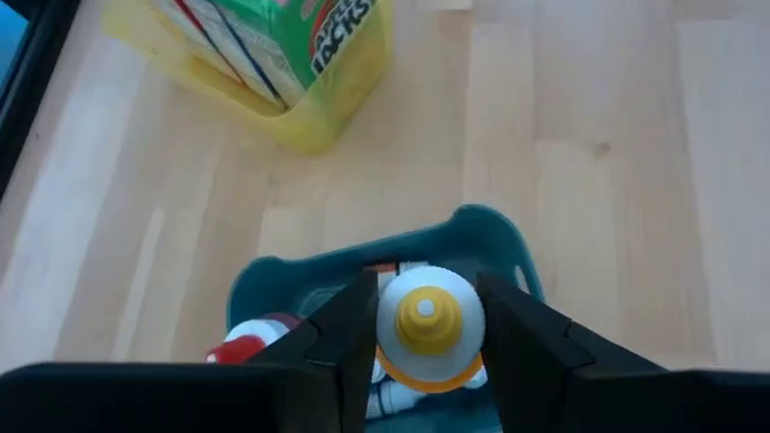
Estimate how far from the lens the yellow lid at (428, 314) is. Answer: 8.6 centimetres
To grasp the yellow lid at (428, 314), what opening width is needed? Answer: 1.5 centimetres
